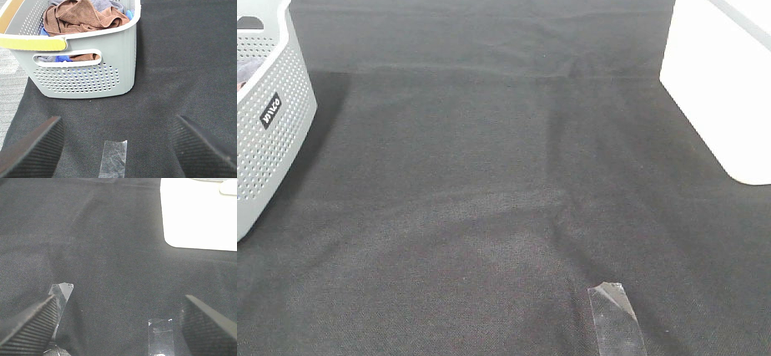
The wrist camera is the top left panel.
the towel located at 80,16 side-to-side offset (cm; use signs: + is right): -8.8
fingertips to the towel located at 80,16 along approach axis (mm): 382
